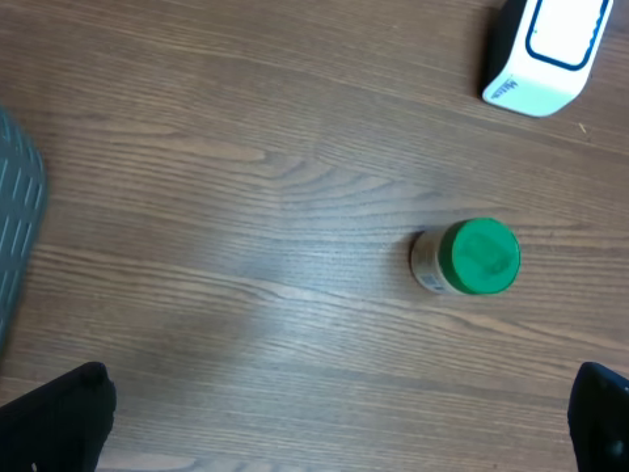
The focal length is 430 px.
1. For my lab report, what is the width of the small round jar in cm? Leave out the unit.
5.9
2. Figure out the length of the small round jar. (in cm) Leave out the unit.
9.7
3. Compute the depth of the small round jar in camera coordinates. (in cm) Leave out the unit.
35.3
